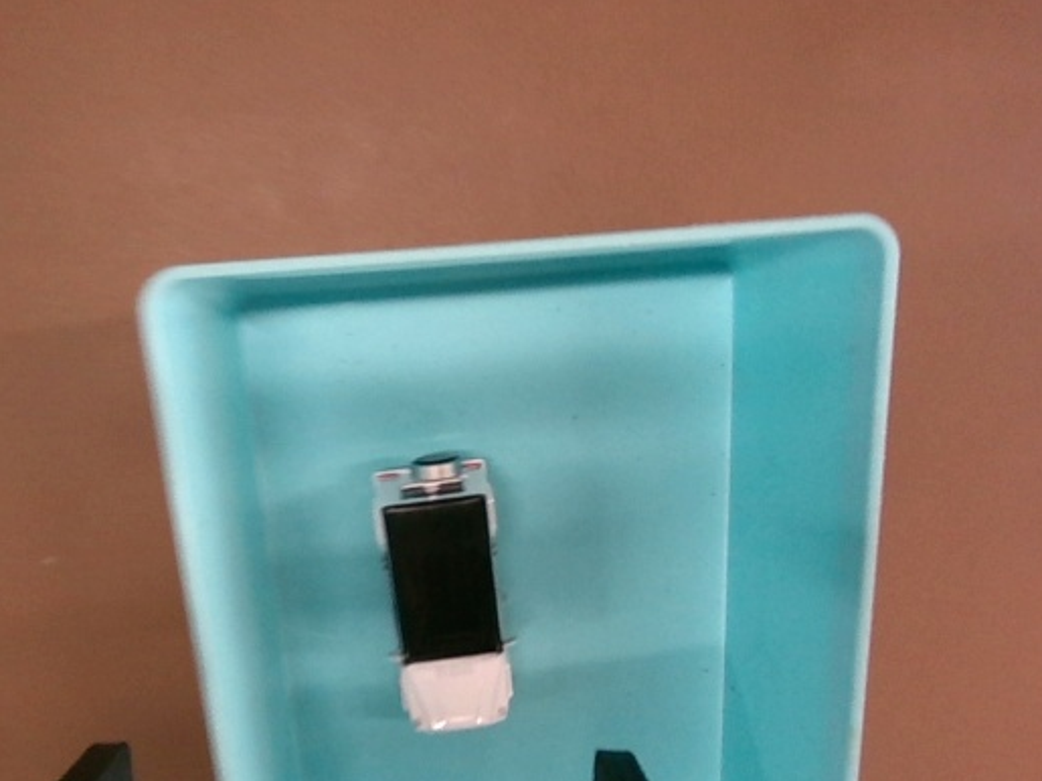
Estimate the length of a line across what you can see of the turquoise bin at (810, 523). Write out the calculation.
True span ≈ 23.9 cm
Edges: (196, 630), (874, 578)
Span in pixels = √((874 − 196)² + (630 − 578)²) = 680 px
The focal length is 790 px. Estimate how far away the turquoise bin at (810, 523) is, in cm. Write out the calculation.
Distance from the camera = focal length × true span ÷ span in pixels = 790 × 23.9 ÷ 680 = 27.8 cm
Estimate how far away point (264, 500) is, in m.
0.36
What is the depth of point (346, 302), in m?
0.34
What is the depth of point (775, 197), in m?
0.34
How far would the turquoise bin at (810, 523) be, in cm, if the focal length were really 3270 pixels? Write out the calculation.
Distance from the camera = focal length × true span ÷ span in pixels = 3270 × 23.9 ÷ 680 = 114.9 cm
